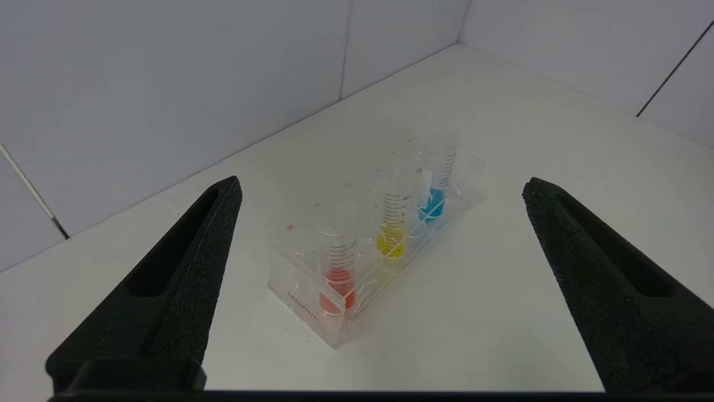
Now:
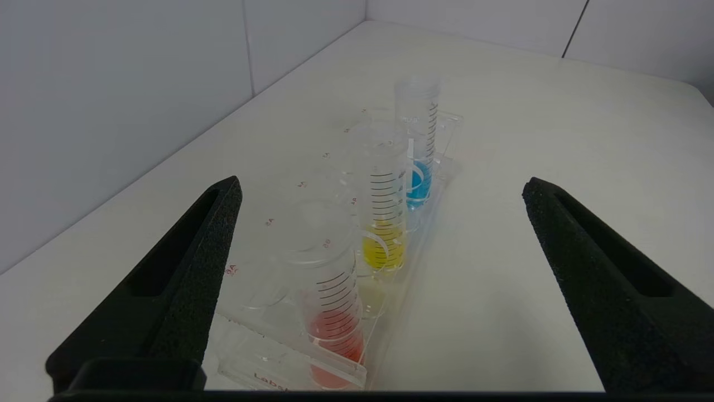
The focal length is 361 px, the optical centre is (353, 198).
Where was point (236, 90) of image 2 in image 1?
[328, 94]
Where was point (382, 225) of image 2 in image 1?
[388, 226]
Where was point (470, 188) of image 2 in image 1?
[483, 216]
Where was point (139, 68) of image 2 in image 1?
[265, 75]
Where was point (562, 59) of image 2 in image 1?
[636, 118]
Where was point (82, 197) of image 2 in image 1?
[211, 154]
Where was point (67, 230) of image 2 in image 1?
[198, 173]
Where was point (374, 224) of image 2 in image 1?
[383, 224]
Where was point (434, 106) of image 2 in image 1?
[452, 154]
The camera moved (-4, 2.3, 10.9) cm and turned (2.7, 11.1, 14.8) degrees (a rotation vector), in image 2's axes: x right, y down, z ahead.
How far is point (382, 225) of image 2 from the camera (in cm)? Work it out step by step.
Same point in image 1: (388, 226)
Lens distortion: small
With the camera's turn undone = (388, 226) rotated by (-2.7, -11.1, -14.8) degrees = (327, 242)
Shift in x = 327 - 382 = -55 px
Pixels from centre = 327 - 353 = -26 px
Depth = (focal length · move right - pixels from centre · move ahead) / shift = (361 · (-4) - (-26) · 10.9) / (-55) = (-1444 - (-283.4)) / (-55) = -1160.6 / (-55) = 21.1 cm
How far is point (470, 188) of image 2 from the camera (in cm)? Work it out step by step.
Same point in image 1: (483, 216)
Lens distortion: small
With the camera's turn undone = (483, 216) rotated by (-2.7, -11.1, -14.8) degrees = (411, 208)
Shift in x = 411 - 470 = -59 px
Pixels from centre = 411 - 353 = 58 px
Depth = (focal length · move right - pixels from centre · move ahead) / shift = (361 · (-4) - 58 · 10.9) / (-59) = (-1444 - 632.2) / (-59) = -2076.2 / (-59) = 35.2 cm
